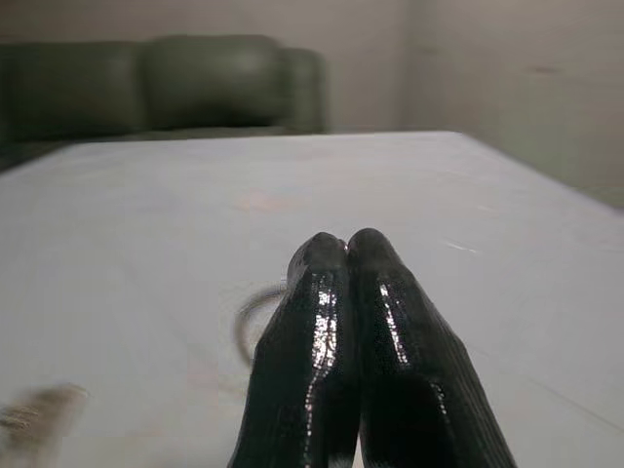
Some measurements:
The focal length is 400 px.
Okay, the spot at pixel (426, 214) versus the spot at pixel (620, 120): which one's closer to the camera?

spot at pixel (426, 214)

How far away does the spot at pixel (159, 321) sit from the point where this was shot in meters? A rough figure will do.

0.26

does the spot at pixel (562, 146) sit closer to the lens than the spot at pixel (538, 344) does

no

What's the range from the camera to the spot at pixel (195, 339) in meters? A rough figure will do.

0.24

